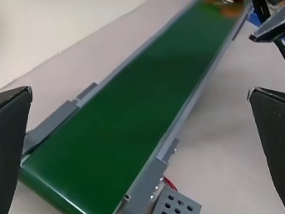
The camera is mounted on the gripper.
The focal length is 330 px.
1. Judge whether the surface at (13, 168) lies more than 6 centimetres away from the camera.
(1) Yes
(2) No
1
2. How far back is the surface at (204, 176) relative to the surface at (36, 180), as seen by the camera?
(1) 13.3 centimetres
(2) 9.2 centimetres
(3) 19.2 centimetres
1
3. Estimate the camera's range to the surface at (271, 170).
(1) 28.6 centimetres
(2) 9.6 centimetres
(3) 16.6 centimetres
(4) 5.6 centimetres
2
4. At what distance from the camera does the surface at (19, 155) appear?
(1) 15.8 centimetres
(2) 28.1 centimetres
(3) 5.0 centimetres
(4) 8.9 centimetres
4
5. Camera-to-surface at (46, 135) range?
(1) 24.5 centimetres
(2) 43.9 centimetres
1
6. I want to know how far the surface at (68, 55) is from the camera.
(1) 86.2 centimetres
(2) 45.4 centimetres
2
